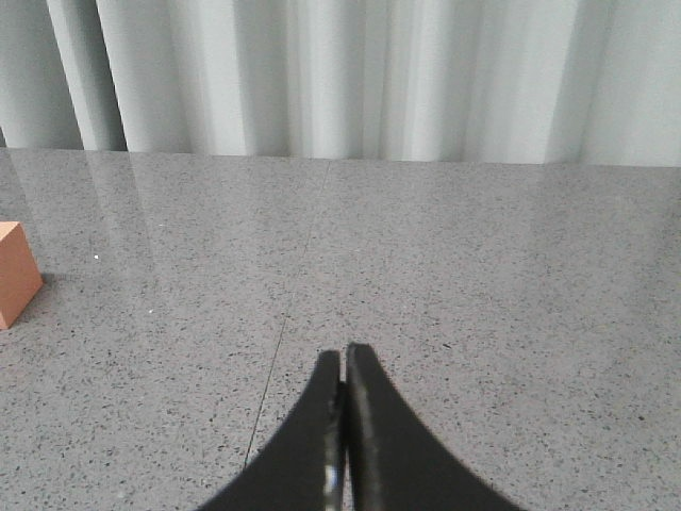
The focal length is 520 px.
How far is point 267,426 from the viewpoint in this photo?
324 mm

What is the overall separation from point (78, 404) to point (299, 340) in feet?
0.494

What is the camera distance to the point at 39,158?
0.704 m

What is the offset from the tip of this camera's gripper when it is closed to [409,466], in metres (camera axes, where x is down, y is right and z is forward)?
(-0.002, 0.007, -0.047)

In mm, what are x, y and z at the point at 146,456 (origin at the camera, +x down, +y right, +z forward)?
(123, -111, 307)

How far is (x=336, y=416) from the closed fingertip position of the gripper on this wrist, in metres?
0.032

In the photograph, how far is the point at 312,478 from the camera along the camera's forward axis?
6.8 centimetres

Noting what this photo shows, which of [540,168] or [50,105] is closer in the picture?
[540,168]

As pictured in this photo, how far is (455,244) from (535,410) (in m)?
0.205

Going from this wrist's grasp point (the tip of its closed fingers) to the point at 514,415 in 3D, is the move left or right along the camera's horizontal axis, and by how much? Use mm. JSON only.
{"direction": "right", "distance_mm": 108}

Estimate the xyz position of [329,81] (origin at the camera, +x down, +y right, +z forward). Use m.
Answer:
(-0.202, -0.010, 0.656)

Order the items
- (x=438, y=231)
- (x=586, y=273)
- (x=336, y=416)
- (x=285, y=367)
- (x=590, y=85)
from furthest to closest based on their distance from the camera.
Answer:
(x=590, y=85)
(x=438, y=231)
(x=586, y=273)
(x=285, y=367)
(x=336, y=416)

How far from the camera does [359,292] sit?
1.450 feet

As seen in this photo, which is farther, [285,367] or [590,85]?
[590,85]

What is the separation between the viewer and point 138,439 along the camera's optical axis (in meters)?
0.317

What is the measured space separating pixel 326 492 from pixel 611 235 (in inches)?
21.11

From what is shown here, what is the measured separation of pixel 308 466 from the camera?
0.071 meters

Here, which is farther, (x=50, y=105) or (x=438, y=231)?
(x=50, y=105)

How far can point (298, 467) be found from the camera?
0.071m

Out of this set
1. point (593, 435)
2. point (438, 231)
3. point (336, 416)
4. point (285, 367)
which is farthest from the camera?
point (438, 231)

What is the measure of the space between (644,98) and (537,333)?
0.415m

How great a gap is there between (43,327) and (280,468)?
0.402 metres

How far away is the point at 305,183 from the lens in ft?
2.081

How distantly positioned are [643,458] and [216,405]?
0.844ft

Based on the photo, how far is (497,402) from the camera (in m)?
0.339

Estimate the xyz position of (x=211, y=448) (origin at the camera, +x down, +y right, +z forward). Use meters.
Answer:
(0.121, -0.074, 0.311)

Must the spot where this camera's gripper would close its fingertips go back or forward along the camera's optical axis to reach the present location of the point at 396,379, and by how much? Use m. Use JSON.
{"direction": "forward", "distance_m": 0.240}
